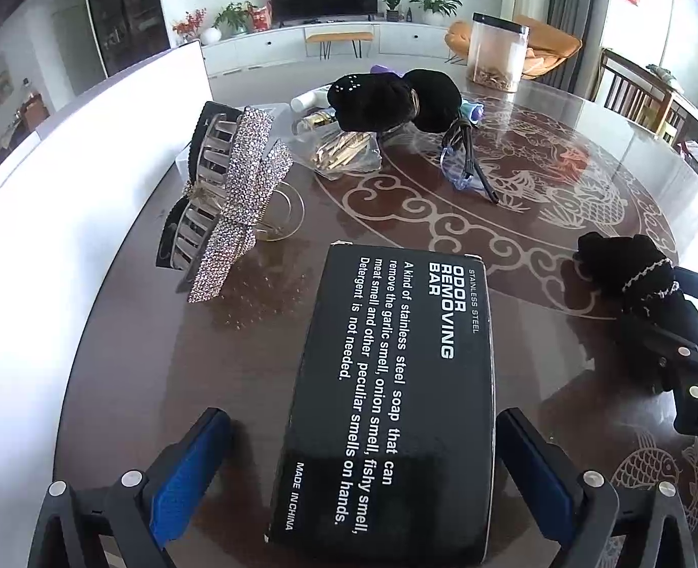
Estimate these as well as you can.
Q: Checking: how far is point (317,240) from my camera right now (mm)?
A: 169 millimetres
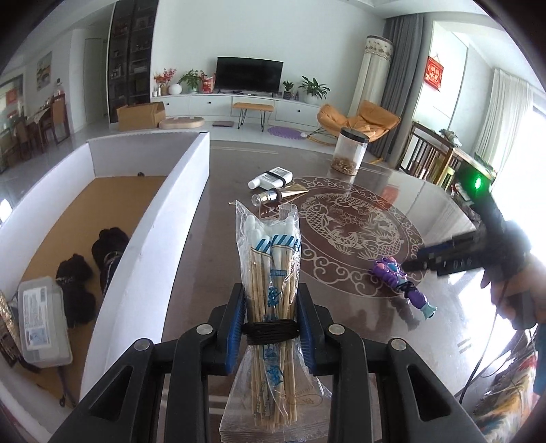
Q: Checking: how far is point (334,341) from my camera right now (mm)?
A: 69 millimetres
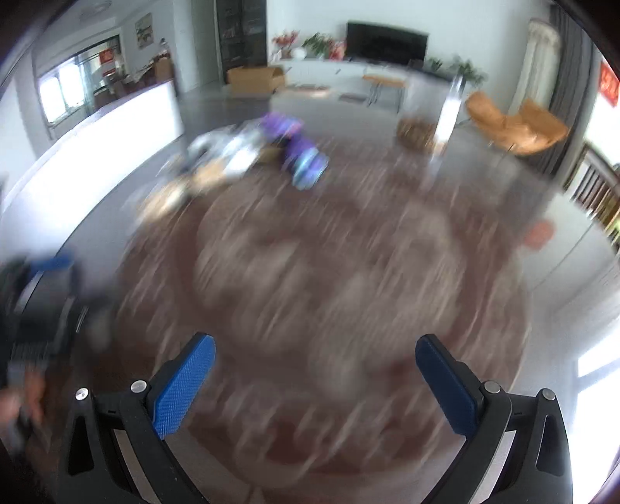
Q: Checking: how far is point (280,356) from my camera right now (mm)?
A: 126 millimetres
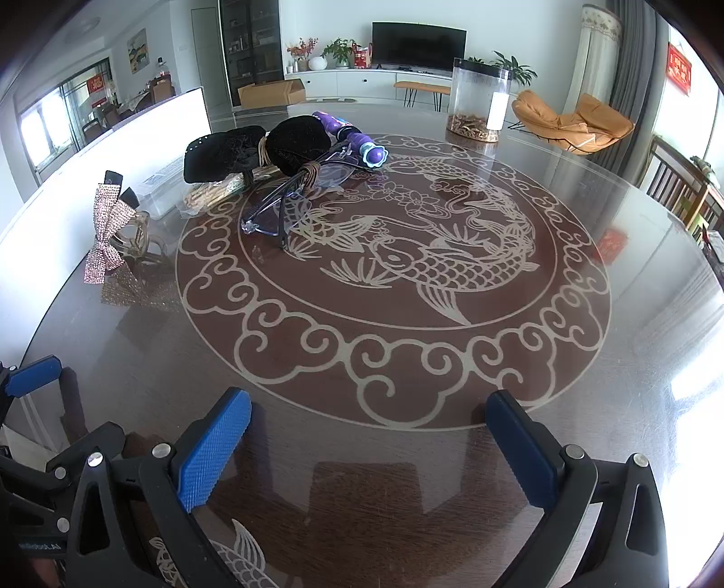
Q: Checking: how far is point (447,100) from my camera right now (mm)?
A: 1927 millimetres
